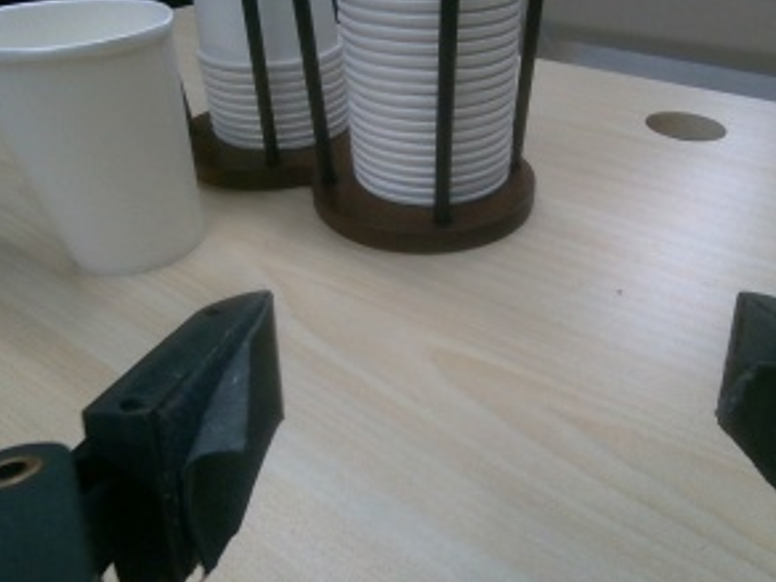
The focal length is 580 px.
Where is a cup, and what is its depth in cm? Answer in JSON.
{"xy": [83, 136], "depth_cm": 20.2}
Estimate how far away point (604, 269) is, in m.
0.232
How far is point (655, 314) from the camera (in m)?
0.211
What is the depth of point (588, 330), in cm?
20.3
